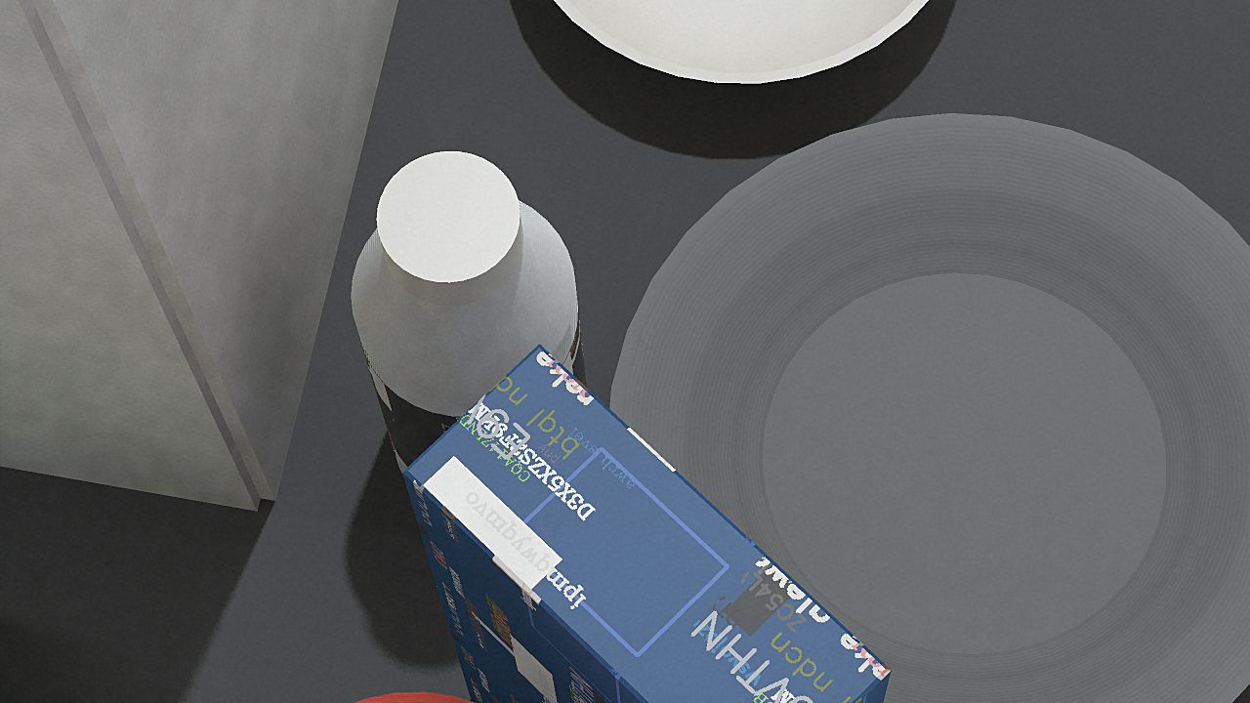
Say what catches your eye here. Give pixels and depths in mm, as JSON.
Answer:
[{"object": "plate", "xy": [973, 406], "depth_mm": 708}]

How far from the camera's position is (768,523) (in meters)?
0.70

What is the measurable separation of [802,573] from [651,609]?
181mm

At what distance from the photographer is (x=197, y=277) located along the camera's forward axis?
590mm

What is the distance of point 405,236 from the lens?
587 millimetres

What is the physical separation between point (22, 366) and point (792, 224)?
0.20 m

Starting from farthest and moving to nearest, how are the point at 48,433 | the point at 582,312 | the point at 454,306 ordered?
the point at 582,312 → the point at 48,433 → the point at 454,306

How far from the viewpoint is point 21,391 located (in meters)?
0.65

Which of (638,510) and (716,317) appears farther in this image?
(716,317)

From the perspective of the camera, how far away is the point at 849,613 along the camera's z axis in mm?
689

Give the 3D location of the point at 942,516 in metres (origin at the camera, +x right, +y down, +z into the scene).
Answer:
(0.079, 0.041, 0.697)

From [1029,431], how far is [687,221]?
104 mm

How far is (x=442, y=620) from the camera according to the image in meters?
0.69

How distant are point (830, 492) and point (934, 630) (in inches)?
1.69

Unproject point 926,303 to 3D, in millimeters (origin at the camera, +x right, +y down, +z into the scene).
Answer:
(77, -12, 718)

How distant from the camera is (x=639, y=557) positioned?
52.0 cm

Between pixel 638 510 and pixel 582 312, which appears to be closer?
pixel 638 510

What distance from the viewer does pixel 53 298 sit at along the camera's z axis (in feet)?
1.93
